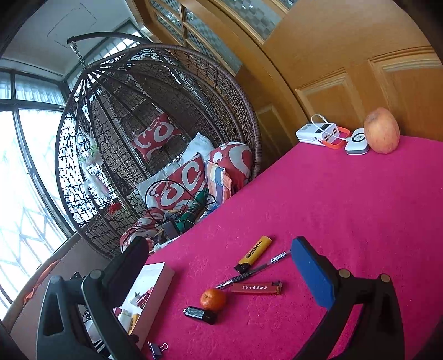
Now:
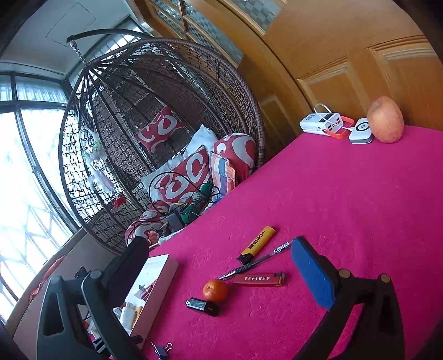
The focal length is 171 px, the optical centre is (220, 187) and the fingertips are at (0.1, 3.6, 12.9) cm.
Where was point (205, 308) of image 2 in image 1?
[202, 316]
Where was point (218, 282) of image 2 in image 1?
[215, 291]
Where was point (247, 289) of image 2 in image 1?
[245, 298]
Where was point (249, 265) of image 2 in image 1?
[246, 275]
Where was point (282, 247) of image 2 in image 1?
[279, 257]
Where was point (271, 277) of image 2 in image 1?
[269, 286]
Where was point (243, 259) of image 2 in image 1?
[240, 268]
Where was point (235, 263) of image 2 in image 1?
[232, 272]
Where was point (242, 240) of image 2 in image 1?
[239, 250]
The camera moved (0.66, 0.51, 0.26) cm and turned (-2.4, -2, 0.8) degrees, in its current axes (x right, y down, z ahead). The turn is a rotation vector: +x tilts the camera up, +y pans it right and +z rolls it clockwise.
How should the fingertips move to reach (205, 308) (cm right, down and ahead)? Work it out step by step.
Match in image 1: (202, 316)
Lens distortion: too large to triangulate
Depth: about 19.7 cm
Right of the camera: about -2.1 cm
Down from the camera: about 17.2 cm
From the fingertips = (right, down, depth) - fingertips = (-2.1, 17.2, 19.7) - (0.1, 3.6, 12.9) = (-2.2, 13.6, 6.8) cm
Between the fingers? no
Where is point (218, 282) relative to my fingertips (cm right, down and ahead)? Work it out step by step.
Match in image 1: (215, 291)
Lens distortion: too large to triangulate
Depth: about 23.2 cm
Right of the camera: about -0.3 cm
Down from the camera: about 14.5 cm
From the fingertips = (right, down, depth) - fingertips = (-0.3, 14.5, 23.2) - (0.1, 3.6, 12.9) = (-0.4, 10.9, 10.3) cm
Between the fingers? no
